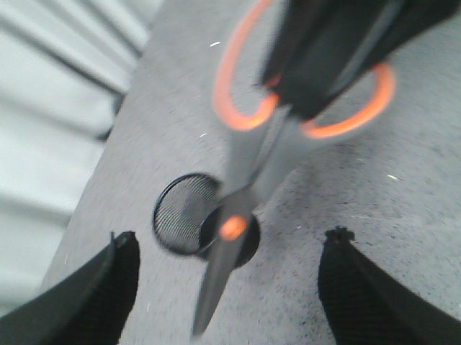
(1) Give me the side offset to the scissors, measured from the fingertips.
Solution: right: 1.3 cm
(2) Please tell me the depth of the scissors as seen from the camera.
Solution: 17.9 cm
